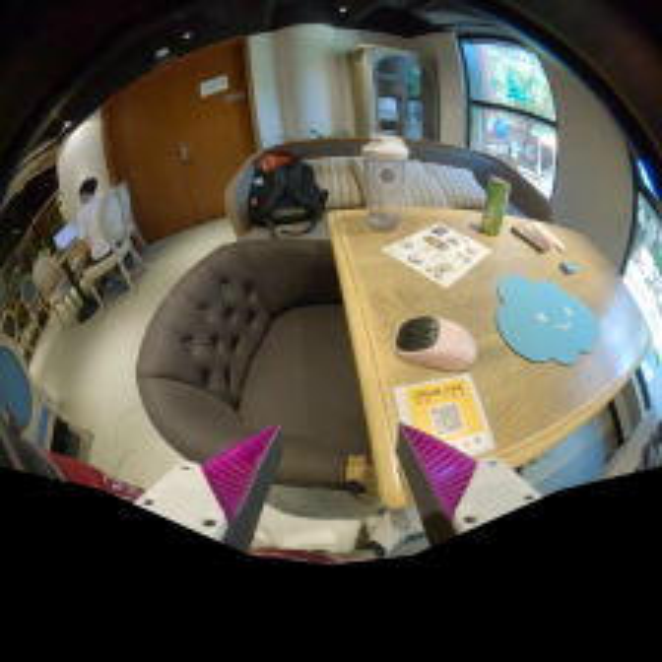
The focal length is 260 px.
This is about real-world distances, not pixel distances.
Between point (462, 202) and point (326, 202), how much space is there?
2.429ft

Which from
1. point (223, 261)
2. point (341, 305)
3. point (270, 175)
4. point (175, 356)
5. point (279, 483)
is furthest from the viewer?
point (270, 175)

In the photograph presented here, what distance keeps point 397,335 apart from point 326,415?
0.295m

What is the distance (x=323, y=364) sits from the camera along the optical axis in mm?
631

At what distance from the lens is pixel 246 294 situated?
0.679 meters

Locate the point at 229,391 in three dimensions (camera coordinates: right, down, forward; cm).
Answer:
(-23.8, 14.2, 55.7)

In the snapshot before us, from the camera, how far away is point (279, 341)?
699 millimetres

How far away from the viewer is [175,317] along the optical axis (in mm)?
470

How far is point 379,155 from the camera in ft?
1.314

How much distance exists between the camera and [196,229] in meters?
2.681

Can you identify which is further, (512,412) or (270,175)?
(270,175)

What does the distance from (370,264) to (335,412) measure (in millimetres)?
316

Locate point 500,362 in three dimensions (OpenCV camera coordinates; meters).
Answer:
(0.228, 0.042, 0.291)

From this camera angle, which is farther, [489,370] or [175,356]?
[175,356]

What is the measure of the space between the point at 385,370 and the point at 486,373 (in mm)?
133

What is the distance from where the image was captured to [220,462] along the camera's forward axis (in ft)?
0.338

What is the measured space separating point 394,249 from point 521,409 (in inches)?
14.46

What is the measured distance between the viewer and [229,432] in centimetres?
36.0

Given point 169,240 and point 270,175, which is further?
point 169,240

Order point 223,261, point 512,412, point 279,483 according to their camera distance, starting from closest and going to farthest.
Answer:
point 512,412 → point 279,483 → point 223,261

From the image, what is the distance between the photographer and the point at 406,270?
17.09 inches

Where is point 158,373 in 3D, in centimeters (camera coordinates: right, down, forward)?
(-31.1, 7.8, 38.3)

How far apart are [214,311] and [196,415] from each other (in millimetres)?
291
